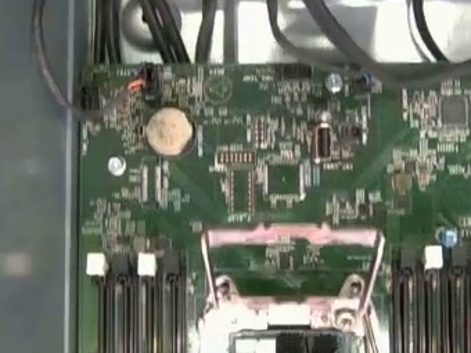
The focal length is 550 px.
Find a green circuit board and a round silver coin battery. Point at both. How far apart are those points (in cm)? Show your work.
Green circuit board: at (291, 137), depth ≈ 23.8 cm
Round silver coin battery: at (168, 130), depth ≈ 23.3 cm
Offset in the image plane ≈ 5.2 cm
Depth offset = 23.8 − 23.3 = 0.5 cm
Total distance = √(offset in the image plane² + depth offset²) = √(5.2² + 0.5²) = 5.2 cm
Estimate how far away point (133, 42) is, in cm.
25.7
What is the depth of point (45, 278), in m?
0.209
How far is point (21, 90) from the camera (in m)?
0.189
